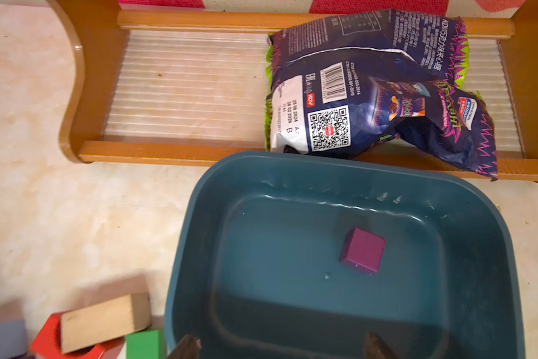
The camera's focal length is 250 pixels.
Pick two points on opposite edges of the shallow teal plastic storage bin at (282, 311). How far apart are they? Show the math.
Physical span ≈ 24.4 cm
Opposite edges: (174, 264), (521, 314)
Span in the image = √((521 - 174)² + (314 - 264)²) = 351 px
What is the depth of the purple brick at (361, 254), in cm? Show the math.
Physical span ≈ 3.1 cm
Opposite edges: (356, 268), (370, 233)
Span in the image = √((370 - 356)² + (268 - 233)²) = 38 px
Distance = focal length × physical span / span in the image = 250 × 3.1 / 38 = 20.4 cm
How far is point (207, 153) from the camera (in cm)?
25.5
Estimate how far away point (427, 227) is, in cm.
24.7
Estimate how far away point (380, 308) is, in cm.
23.2
